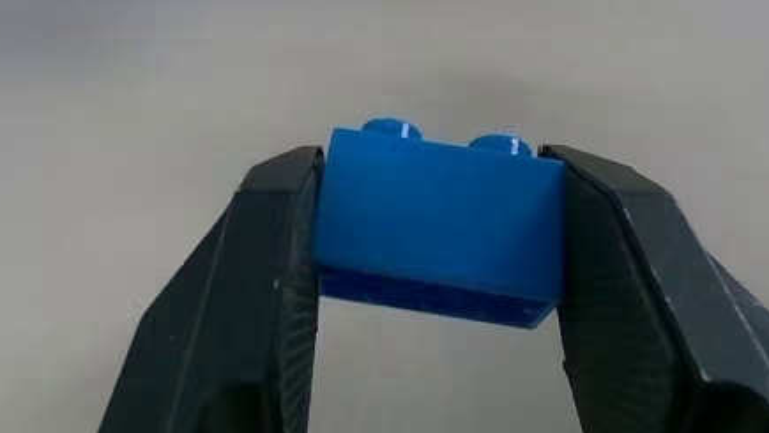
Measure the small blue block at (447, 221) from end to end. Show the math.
Actual size ~ 3.1 cm
Edges: (319, 204), (562, 238)
Size in pixels = sqrt((562 - 319)**2 + (238 - 204)**2) = 245 px
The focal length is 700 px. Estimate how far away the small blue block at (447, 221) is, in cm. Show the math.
Distance = focal length * actual size / size in pixels = 700 * 3.1 / 245 = 8.9 cm
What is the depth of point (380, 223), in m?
0.088
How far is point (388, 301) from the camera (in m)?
0.090
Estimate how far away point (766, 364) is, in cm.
6.1
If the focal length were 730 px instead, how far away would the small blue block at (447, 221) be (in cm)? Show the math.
Distance = focal length * actual size / size in pixels = 730 * 3.1 / 245 = 9.2 cm
